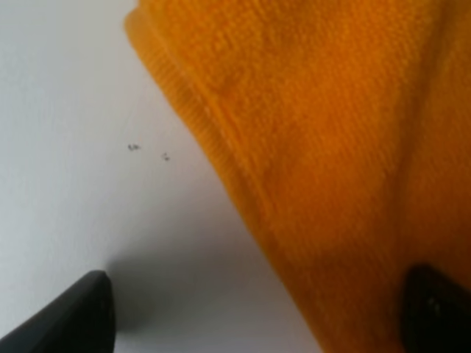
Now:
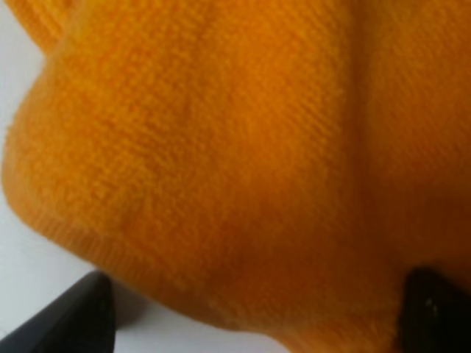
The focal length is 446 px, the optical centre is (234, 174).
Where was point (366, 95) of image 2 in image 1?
out of view
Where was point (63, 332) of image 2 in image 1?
on the gripper
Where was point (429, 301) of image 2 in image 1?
on the gripper
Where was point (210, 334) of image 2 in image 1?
out of view
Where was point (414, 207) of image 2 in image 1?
out of view
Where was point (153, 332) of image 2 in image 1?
out of view
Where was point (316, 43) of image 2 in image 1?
out of view
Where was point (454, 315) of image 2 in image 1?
on the gripper
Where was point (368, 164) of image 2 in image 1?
out of view
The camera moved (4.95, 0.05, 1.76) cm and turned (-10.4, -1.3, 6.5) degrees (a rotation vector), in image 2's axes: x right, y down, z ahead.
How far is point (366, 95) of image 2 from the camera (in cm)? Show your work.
In image 1: out of view, so can't triangulate
Estimated depth ≈ 10.3 cm
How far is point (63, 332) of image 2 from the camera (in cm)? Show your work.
In image 1: it moves with the camera, so can't triangulate
Estimated depth ≈ 8.5 cm
